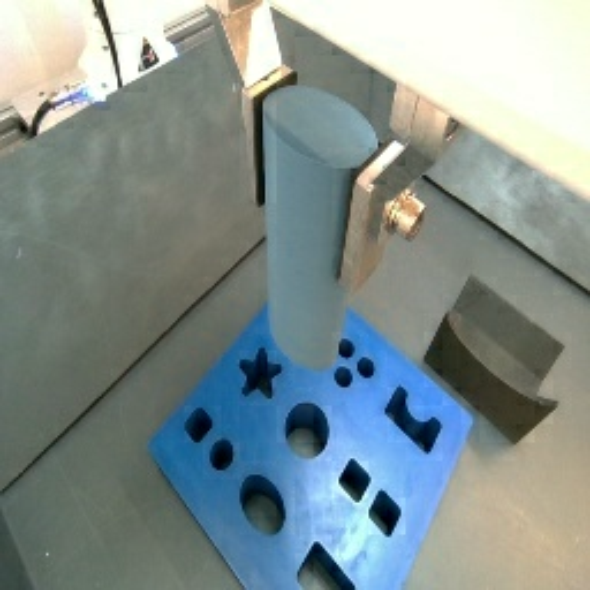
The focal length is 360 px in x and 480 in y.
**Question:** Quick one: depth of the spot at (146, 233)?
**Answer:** around 429 millimeters

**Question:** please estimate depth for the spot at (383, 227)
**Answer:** around 128 millimeters

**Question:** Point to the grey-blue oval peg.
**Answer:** (309, 222)

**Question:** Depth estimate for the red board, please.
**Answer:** not in the image

